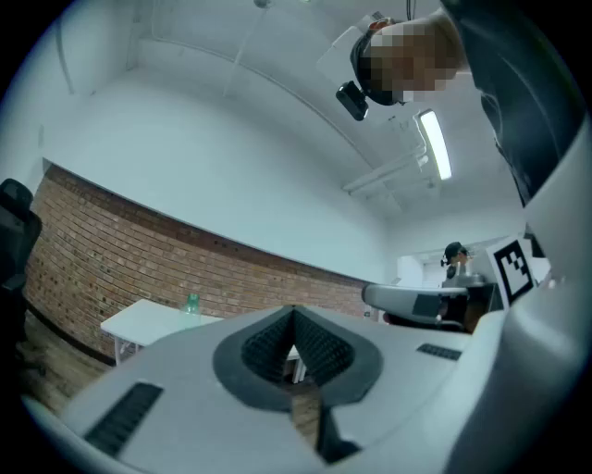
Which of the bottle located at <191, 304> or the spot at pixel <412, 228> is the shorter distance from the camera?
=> bottle located at <191, 304>
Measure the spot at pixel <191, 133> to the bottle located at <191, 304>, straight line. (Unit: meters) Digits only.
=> 1.47
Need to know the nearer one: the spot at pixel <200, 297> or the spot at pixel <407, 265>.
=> spot at pixel <200, 297>
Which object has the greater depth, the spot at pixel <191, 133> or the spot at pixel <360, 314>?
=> spot at pixel <360, 314>
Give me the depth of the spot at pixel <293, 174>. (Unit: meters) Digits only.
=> 1.59
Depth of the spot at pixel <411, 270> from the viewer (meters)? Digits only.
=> 2.56
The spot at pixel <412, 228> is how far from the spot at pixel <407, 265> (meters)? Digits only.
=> 0.82
